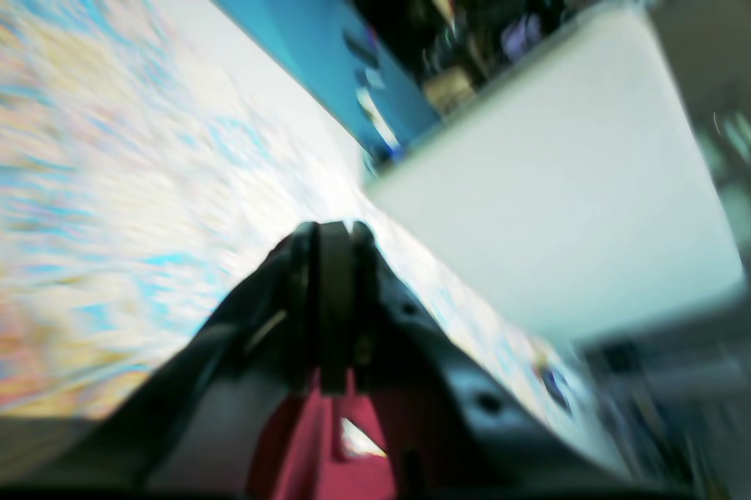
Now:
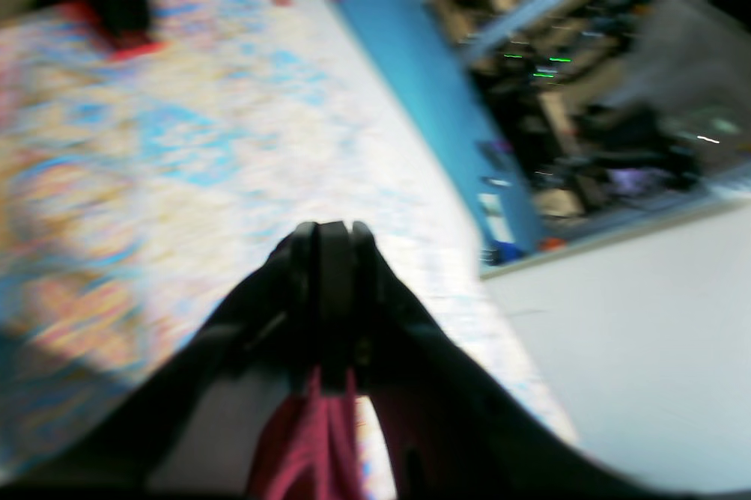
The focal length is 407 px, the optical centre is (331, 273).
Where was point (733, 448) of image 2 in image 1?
[639, 281]
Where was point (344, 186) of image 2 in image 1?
[158, 128]
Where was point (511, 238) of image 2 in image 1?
[399, 138]
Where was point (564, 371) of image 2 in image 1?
[475, 258]
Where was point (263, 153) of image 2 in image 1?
[10, 114]
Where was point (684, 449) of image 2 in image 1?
[599, 295]
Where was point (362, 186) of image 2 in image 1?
[186, 123]
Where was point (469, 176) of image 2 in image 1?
[335, 81]
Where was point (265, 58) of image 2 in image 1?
out of view
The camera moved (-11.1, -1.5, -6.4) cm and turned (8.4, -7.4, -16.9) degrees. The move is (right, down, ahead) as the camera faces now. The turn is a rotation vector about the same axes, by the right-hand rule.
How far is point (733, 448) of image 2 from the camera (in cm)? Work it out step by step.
Match in image 1: (639, 281)
Lens distortion: too large to triangulate
Depth ≈ 86.6 cm
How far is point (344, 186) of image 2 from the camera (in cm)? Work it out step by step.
Match in image 1: (158, 128)
Lens distortion: small
Corrected for the turn = (158, 128) rotated by (-8.4, 7.4, 16.9) degrees = (259, 163)
Parallax in x = 259 - 344 = -85 px
Pixels from centre = 259 - 331 = -72 px
Depth = (focal length · move right - pixels from centre · move ahead) / parallax = (407 · (-11.1) - (-72) · (-6.4)) / (-85) = (-4517.7 - 460.8) / (-85) = -4978.5 / (-85) = 58.6 cm
